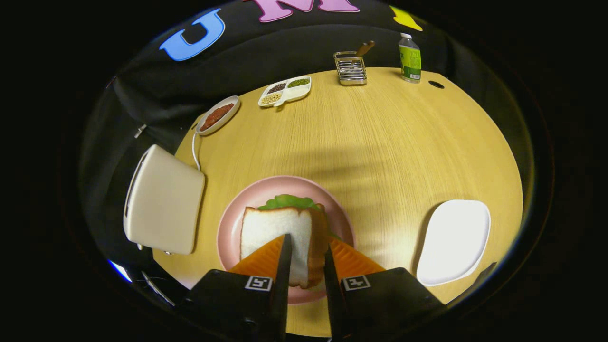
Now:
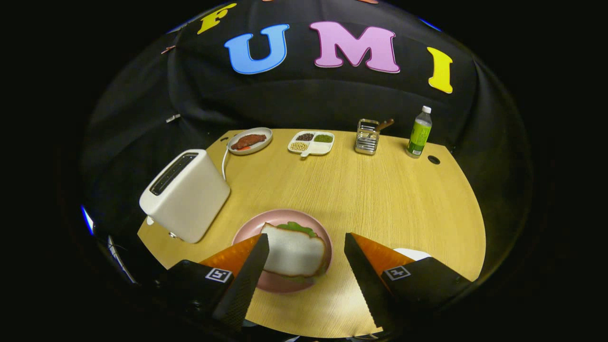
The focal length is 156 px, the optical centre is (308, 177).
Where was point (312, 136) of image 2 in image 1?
[285, 84]
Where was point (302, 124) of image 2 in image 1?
[271, 80]
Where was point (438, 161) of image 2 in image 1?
[441, 86]
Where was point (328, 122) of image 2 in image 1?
[300, 70]
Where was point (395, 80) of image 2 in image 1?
[358, 18]
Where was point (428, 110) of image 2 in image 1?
[408, 36]
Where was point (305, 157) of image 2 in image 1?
[281, 107]
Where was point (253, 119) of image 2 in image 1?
[217, 95]
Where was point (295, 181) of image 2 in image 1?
[276, 137]
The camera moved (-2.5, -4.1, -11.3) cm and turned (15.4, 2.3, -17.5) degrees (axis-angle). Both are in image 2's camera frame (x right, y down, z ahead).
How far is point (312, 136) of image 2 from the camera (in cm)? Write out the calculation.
Same point in image 1: (285, 84)
Lens distortion: too large to triangulate
Depth: about 60.3 cm
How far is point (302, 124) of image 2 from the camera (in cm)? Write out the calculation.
Same point in image 1: (271, 80)
Lens distortion: too large to triangulate
Depth: about 72.8 cm
